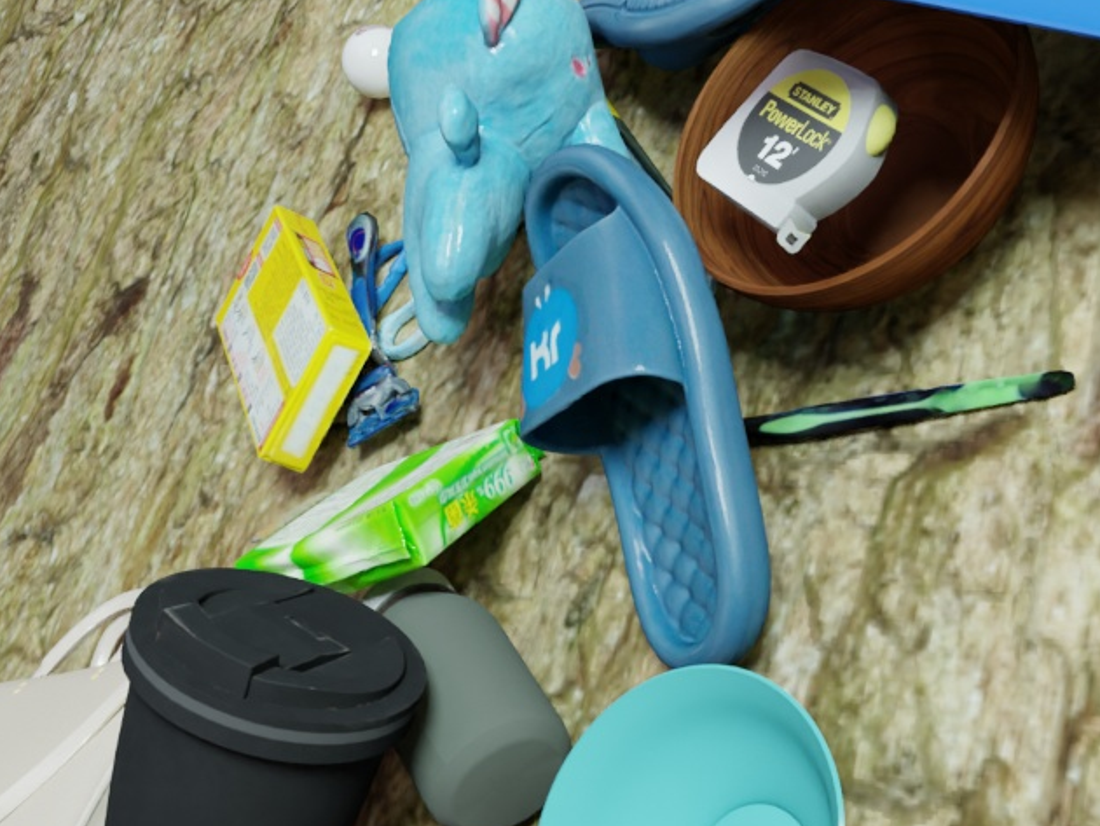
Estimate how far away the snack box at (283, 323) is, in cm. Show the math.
Edge pixels: (277, 206), (300, 472)
Real size across the view ≈ 13.5 cm
Apparent size = sqrt((300 - 277)^2 + (472 - 206)^2) = 267 px
Focal length ≈ 1600 px
Distance = focal length * real size / apparent size = 1600 * 13.5 / 267 = 80.9 cm
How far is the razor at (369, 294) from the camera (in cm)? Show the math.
Edge pixels: (366, 212), (363, 444)
Real size across the view ≈ 11.4 cm
Apparent size = sqrt((366 - 363)^2 + (444 - 212)^2) = 232 px
Distance = focal length * real size / apparent size = 1600 * 11.4 / 232 = 78.6 cm
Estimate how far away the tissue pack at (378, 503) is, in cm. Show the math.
Edge pixels: (237, 565), (519, 425)
Real size across the view ≈ 13.2 cm
Apparent size = sqrt((519 - 237)^2 + (565 - 425)^2) = 315 px
Distance = focal length * real size / apparent size = 1600 * 13.2 / 315 = 67.0 cm
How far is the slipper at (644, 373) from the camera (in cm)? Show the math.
Edge pixels: (575, 144), (687, 664)
Real size across the view ≈ 19.9 cm
Apparent size = sqrt((687 - 575)^2 + (664 - 144)^2) = 532 px
Distance = focal length * real size / apparent size = 1600 * 19.9 / 532 = 59.8 cm
